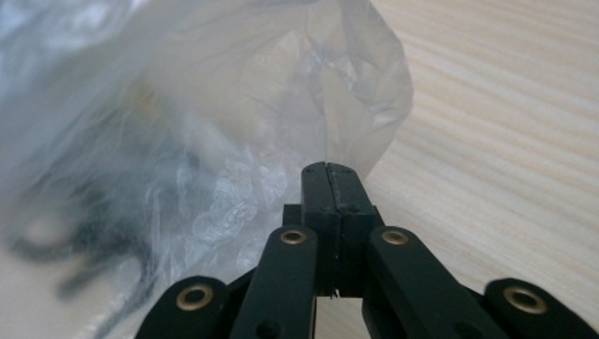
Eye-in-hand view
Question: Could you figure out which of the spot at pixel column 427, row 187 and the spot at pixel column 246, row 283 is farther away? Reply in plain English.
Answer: Of the spot at pixel column 427, row 187 and the spot at pixel column 246, row 283, the more remote from the camera is the spot at pixel column 427, row 187.

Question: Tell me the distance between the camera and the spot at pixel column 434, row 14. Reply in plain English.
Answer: Looking through the camera, the spot at pixel column 434, row 14 is about 19.6 centimeters away.

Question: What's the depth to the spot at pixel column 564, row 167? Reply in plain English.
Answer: The camera sees the spot at pixel column 564, row 167 at a depth of 15.0 centimeters.

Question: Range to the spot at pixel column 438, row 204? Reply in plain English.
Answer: From where the picture was taken, the spot at pixel column 438, row 204 is about 14.9 centimeters away.

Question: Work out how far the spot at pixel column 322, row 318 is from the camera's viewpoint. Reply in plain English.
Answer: Measured from the camera, the spot at pixel column 322, row 318 is 13.6 centimeters away.

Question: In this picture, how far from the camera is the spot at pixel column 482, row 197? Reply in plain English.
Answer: From the viewpoint of this photo, the spot at pixel column 482, row 197 is 14.8 centimeters away.

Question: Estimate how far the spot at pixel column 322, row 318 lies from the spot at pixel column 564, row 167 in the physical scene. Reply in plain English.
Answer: Measured point to point, the spot at pixel column 564, row 167 and the spot at pixel column 322, row 318 are 13.8 centimeters apart.

